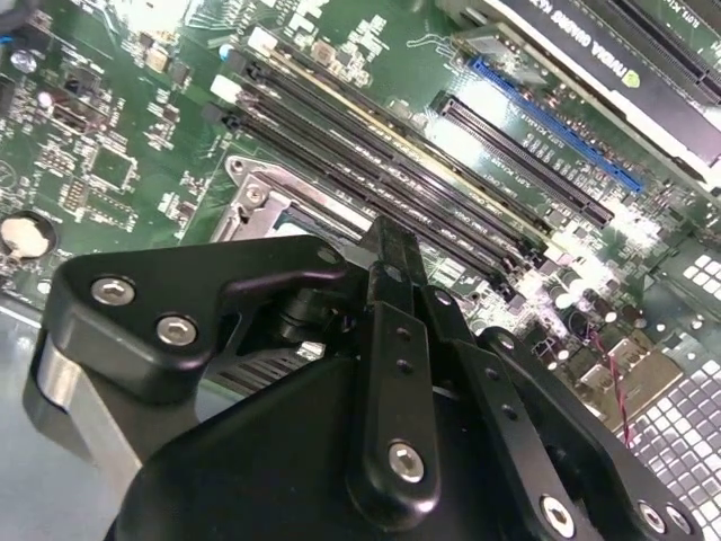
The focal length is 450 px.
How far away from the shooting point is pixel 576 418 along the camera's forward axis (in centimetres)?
9.6

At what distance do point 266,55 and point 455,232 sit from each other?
10.7 cm

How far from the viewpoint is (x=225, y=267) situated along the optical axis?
0.090m

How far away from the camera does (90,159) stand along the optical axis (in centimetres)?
18.9

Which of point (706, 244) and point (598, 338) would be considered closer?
point (706, 244)

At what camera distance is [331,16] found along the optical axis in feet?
0.544

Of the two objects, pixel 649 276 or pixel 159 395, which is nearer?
pixel 159 395

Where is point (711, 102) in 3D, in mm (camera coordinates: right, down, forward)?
(141, -67, 177)

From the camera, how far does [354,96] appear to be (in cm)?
17.8

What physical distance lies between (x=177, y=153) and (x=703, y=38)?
214 millimetres

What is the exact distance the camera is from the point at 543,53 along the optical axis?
0.109 meters

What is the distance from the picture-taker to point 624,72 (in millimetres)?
111

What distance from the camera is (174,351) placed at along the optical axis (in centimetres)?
6.7

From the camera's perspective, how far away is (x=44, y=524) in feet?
0.804

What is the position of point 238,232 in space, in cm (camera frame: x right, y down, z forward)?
(-5.4, -1.6, 19.8)

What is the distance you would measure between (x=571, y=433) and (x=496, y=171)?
4.93 inches

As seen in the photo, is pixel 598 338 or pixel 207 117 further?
pixel 598 338

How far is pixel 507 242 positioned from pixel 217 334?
0.160 meters

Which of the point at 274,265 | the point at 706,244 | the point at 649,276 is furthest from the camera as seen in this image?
the point at 649,276

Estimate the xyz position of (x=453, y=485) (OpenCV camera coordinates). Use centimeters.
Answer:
(1.5, 3.5, 7.1)

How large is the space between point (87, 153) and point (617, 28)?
0.709 feet

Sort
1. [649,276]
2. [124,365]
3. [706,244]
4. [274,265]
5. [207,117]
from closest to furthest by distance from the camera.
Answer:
[124,365]
[274,265]
[207,117]
[706,244]
[649,276]

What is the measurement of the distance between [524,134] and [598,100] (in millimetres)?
72
